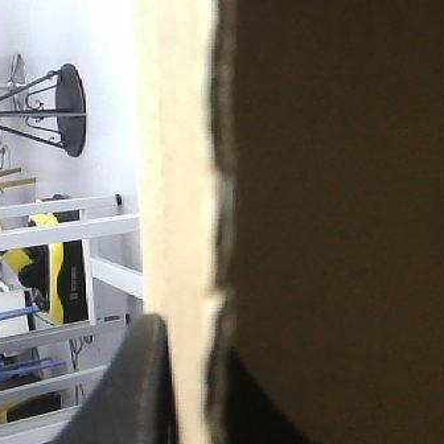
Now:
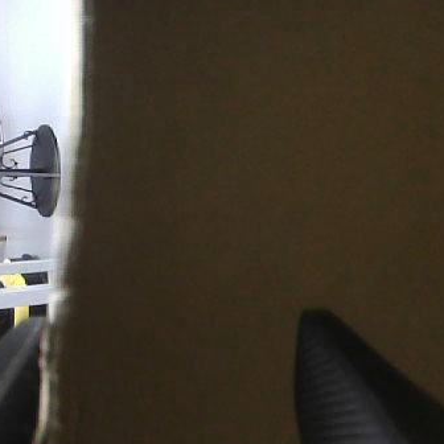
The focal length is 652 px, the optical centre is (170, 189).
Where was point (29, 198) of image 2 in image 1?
[57, 139]
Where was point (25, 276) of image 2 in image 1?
[57, 215]
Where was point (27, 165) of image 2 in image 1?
[52, 106]
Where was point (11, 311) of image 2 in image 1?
[45, 248]
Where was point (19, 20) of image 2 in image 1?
out of view
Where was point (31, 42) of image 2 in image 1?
out of view
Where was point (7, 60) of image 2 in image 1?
out of view
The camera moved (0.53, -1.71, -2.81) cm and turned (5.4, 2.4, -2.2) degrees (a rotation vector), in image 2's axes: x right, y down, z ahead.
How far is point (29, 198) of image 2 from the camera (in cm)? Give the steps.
Same point in image 1: (57, 139)
Lens distortion: small
Without the rotation = (57, 139) rotated by (-5.4, -2.4, 2.2) degrees = (30, 196)
Disparity in y = 196 - 198 = -2 px, too small to triangulate
Estimated depth: about 400.8 cm
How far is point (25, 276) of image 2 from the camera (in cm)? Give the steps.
Same point in image 1: (57, 215)
Lens distortion: small
Without the rotation = (57, 215) rotated by (-5.4, -2.4, 2.2) degrees = (25, 272)
Disparity in y = 272 - 276 = -4 px, too small to triangulate
Estimated depth: about 346.8 cm
